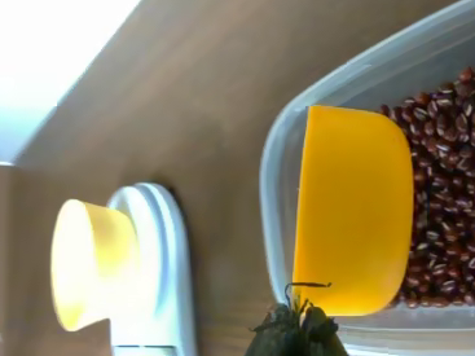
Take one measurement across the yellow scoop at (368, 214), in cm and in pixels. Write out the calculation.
True size ≈ 3.1 cm
Edges: (297, 208), (411, 218)
Size in pixels = √((411 − 297)² + (218 − 208)²) = 114 px
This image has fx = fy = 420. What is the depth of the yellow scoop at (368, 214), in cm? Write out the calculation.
Depth = focal length × true size ÷ size in pixels = 420 × 3.1 ÷ 114 = 11.4 cm
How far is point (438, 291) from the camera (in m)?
0.19
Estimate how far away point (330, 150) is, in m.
0.11
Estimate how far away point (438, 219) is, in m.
0.19
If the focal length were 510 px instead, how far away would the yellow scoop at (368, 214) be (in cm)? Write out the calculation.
Depth = focal length × true size ÷ size in pixels = 510 × 3.1 ÷ 114 = 13.9 cm
